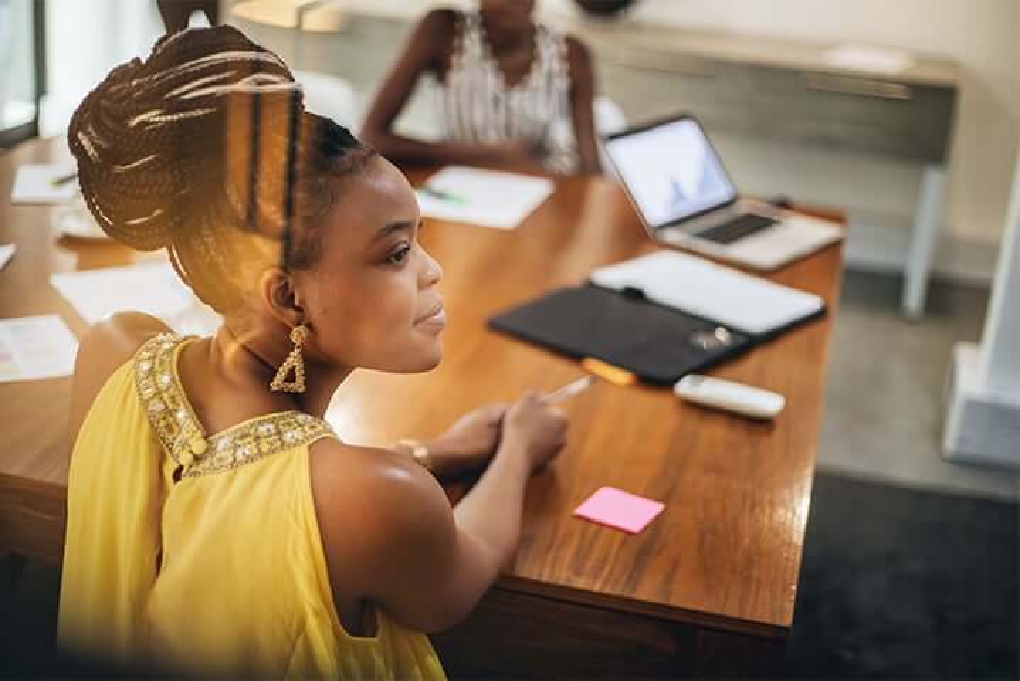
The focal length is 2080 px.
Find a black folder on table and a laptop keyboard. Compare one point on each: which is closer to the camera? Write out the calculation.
Black folder on table: pixel (641, 328), depth ≈ 298.4 cm
Laptop keyboard: pixel (736, 229), depth ≈ 351.1 cm
Comparison: 298.4 < 351.1
Closer: black folder on table
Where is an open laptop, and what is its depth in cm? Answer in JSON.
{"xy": [707, 200], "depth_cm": 360.0}
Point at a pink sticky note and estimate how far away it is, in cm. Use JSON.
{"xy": [619, 510], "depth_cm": 245.8}
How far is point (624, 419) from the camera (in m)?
2.698
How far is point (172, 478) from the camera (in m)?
1.985
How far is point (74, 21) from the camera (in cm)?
186.5
